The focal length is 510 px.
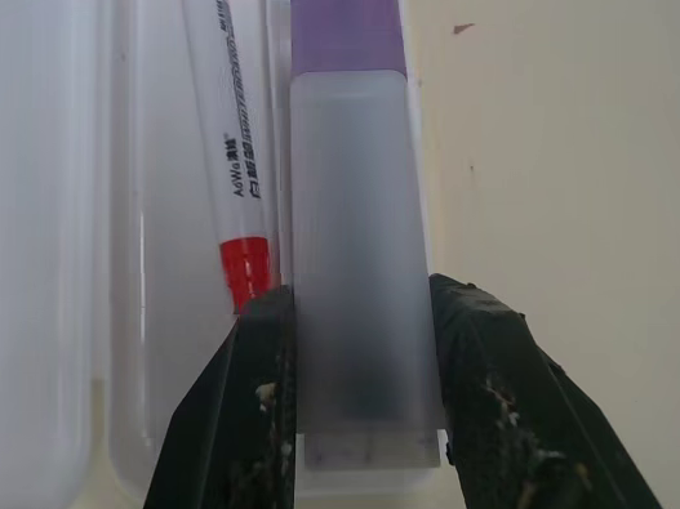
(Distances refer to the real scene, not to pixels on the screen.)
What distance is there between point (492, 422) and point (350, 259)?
0.04 m

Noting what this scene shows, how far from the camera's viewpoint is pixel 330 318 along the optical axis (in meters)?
0.09

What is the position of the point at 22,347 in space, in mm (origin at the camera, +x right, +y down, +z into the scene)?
(-80, 24, 125)

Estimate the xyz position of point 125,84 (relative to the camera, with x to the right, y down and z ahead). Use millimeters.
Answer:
(-66, -53, 155)

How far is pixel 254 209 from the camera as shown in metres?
0.14

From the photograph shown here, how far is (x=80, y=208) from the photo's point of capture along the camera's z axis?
14.2cm

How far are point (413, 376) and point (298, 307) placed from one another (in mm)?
22

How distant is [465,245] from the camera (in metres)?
0.16

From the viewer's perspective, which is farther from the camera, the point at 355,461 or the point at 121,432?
the point at 121,432

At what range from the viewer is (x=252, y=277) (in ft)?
0.46

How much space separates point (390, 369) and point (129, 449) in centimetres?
9.7

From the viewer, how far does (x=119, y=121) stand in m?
0.15

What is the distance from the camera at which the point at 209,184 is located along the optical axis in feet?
0.48

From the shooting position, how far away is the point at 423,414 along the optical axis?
0.269 ft

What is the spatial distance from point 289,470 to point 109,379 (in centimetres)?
9.1

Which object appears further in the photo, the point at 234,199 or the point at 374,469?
the point at 234,199

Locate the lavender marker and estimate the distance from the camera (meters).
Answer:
[359,241], 0.091 meters

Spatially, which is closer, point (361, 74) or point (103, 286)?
point (361, 74)
